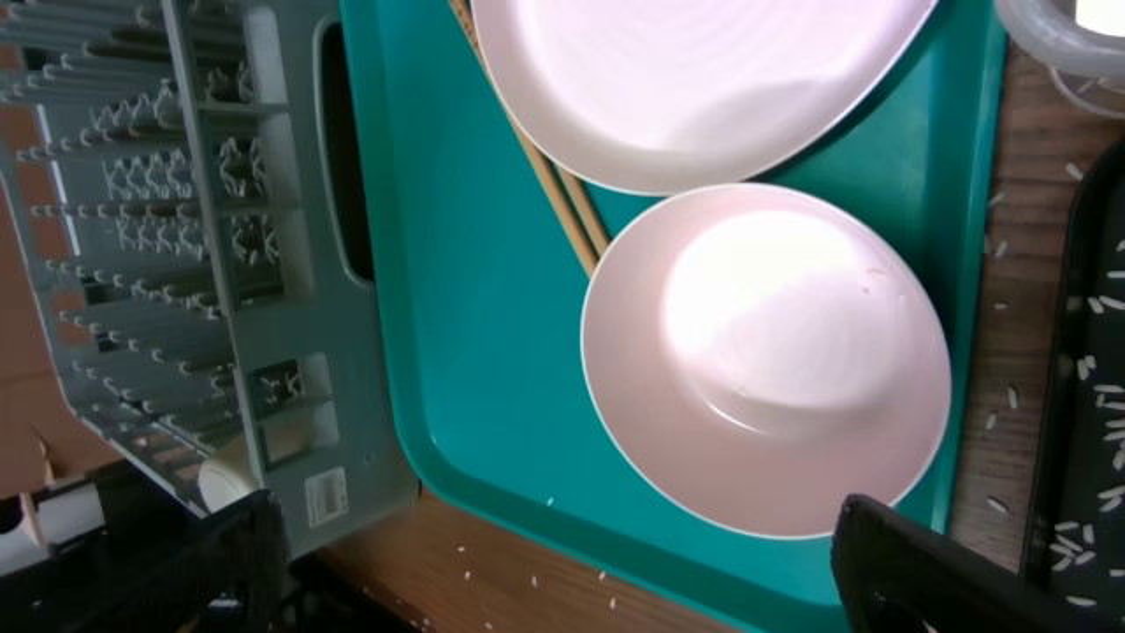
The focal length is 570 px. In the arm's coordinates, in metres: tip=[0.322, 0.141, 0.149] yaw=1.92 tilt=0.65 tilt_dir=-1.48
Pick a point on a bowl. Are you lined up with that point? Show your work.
Bowl: at (767, 354)
Where the gripper would land, going straight down: (800, 321)
Offset right in the image ≈ -0.011 m
Offset up in the image ≈ -0.015 m
Image right, in the arm's axes = (cos(yaw), sin(yaw)) = (cos(1.92), sin(1.92)) = (-0.342, 0.940)
Image up, in the arm's axes = (-sin(yaw), cos(yaw)) = (-0.940, -0.342)
Move = offset right · image right + offset up · image up = -0.011 · (-0.342, 0.940) + (-0.015) · (-0.940, -0.342) = (0.018, -0.005) m
Target = tip + move = (0.322, 0.141) + (0.018, -0.005) = (0.340, 0.136) m
Distance to move = √(0.018² + (-0.005)²) = 0.019 m
Lined up (within 0.02 m)? 0.019 < 0.02, so yes
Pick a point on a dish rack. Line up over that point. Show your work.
Dish rack: at (188, 95)
Where the gripper would land, going straight down: (800, 321)
Offset right in the image ≈ -0.268 m
Offset up in the image ≈ 0.087 m
Image right, in the arm's axes = (cos(yaw), sin(yaw)) = (cos(1.92), sin(1.92)) = (-0.342, 0.940)
Image up, in the arm's axes = (-sin(yaw), cos(yaw)) = (-0.940, -0.342)
Move = offset right · image right + offset up · image up = -0.268 · (-0.342, 0.940) + 0.087 · (-0.940, -0.342) = (0.010, -0.282) m
Target = tip + move = (0.322, 0.141) + (0.010, -0.282) = (0.332, -0.141) m
Distance to move = √(0.010² + (-0.282)²) = 0.282 m
Lined up already (within 0.02 m)? 0.282 ≥ 0.02, so no
